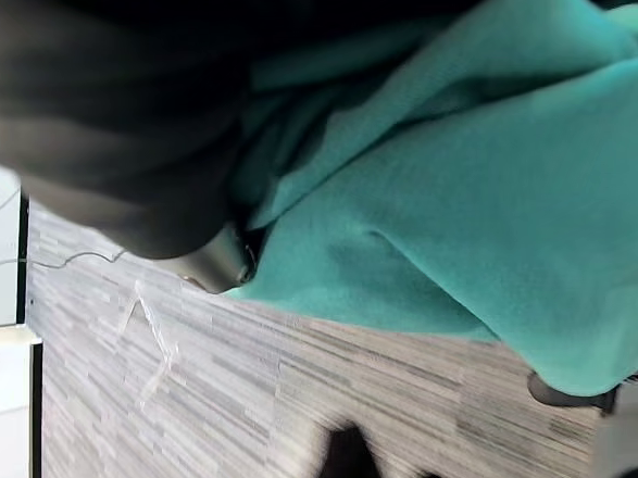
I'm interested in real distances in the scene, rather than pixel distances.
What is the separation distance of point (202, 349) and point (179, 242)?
0.893 metres

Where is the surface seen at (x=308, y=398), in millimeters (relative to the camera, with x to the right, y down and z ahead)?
(-22, 318, 637)

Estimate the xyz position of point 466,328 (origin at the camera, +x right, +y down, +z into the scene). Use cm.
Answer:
(3.5, 2.1, 7.7)

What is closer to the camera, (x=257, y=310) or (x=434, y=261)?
(x=434, y=261)

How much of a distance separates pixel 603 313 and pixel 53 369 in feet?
7.022

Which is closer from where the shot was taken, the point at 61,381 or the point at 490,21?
the point at 490,21

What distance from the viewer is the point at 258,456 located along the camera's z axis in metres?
0.717

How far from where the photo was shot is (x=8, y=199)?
69.53 inches

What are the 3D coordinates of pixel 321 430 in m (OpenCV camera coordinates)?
(0.004, 0.370, 0.612)

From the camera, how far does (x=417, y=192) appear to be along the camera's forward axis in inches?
2.52

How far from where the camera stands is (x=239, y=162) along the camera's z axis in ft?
0.212

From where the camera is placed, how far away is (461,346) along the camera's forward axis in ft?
1.577

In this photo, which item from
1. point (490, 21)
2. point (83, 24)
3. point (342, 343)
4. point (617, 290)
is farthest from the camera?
point (342, 343)

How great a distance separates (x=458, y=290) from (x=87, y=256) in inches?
63.95

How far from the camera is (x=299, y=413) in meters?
0.649

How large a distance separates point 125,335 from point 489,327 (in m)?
1.304

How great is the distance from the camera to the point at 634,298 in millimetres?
80

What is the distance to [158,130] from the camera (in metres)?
0.046

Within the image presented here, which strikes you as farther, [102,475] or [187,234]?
[102,475]

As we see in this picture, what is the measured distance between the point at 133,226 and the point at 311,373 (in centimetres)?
64.1

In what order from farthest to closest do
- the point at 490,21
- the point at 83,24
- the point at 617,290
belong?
the point at 617,290
the point at 490,21
the point at 83,24

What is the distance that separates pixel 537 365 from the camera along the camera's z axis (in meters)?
0.092

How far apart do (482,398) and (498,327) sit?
1.575 ft
